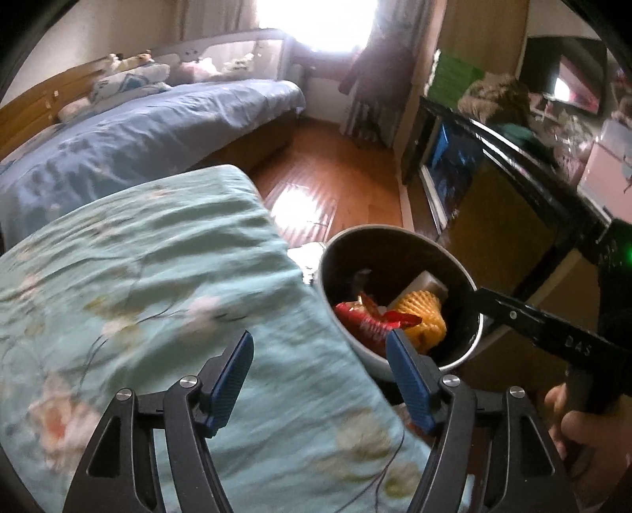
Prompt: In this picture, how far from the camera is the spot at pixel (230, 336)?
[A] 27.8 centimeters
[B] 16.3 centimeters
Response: B

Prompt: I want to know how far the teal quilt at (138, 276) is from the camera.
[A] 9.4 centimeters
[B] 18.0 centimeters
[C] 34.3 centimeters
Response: B

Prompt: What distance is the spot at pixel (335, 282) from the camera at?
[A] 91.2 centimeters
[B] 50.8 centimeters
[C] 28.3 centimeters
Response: C

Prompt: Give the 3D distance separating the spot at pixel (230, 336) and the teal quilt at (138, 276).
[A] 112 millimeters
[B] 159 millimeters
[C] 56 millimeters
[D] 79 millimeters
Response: A

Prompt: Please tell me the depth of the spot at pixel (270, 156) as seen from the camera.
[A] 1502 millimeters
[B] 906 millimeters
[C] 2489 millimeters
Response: A

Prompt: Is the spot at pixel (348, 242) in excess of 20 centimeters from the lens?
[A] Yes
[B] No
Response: A

